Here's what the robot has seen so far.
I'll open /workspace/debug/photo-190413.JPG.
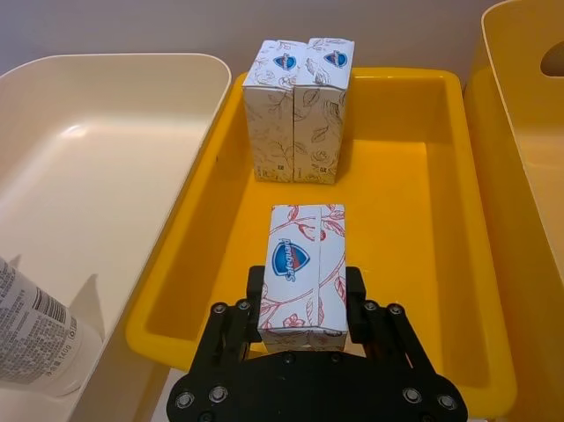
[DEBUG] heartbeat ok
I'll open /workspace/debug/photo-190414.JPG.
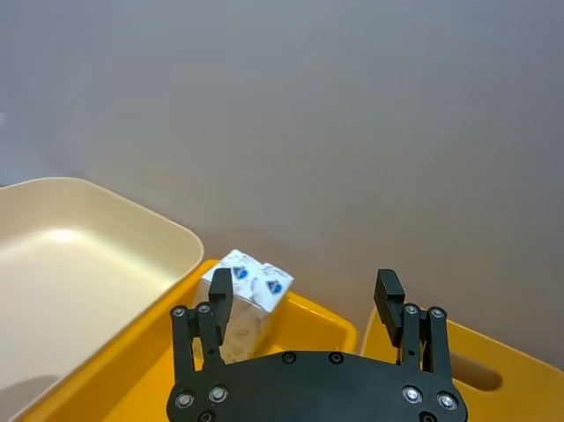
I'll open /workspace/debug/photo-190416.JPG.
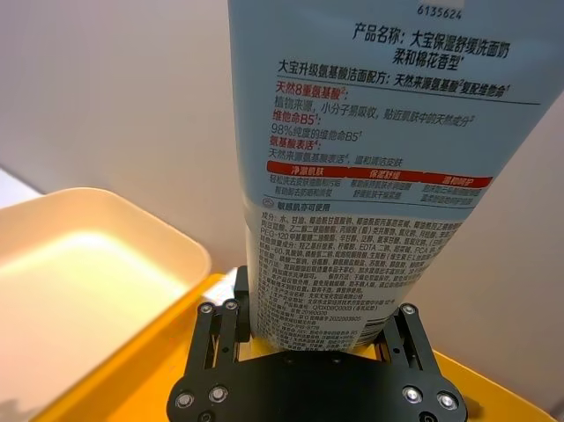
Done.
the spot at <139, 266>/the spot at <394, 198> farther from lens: the spot at <139, 266>
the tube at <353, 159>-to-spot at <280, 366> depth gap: 4.1 cm
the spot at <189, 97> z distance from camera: 38.0 cm
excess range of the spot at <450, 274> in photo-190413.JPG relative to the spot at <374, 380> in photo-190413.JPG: 10.1 cm
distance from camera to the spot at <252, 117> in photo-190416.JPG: 6.9 cm
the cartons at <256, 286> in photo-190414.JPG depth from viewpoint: 32.0 cm
